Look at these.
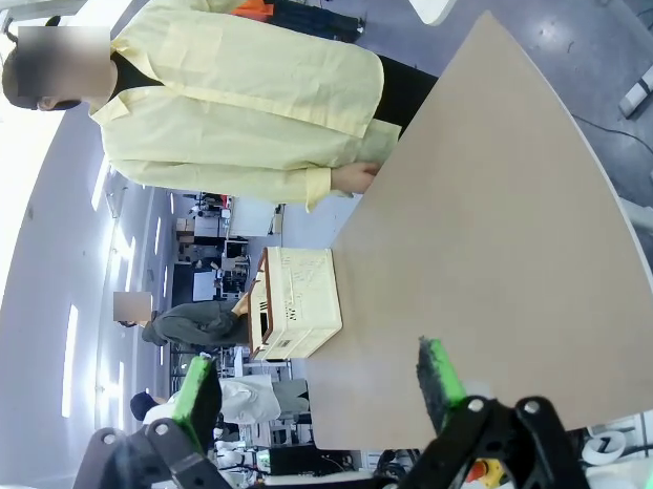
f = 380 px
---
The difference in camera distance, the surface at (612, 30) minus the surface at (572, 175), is 42 centimeters.
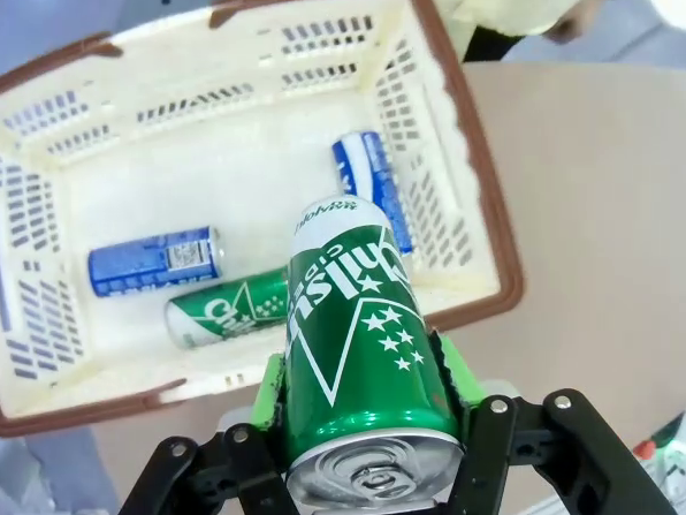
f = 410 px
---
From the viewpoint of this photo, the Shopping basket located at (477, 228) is 27 centimeters away.
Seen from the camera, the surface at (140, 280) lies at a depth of 36 centimeters.
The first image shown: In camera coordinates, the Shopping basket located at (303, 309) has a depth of 93 centimeters.
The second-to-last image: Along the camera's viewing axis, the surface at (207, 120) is 68 centimeters out.
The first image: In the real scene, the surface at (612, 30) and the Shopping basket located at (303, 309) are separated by 125 centimeters, point to point.
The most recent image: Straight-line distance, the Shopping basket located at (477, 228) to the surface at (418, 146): 11 centimeters.
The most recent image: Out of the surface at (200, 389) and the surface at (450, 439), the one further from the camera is the surface at (200, 389).
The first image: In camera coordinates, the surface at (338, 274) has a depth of 109 centimeters.
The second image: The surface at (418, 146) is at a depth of 34 centimeters.
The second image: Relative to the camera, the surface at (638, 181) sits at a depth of 52 centimeters.
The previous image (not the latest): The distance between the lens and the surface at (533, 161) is 43 centimeters.
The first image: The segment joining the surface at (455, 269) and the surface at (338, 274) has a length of 53 centimeters.
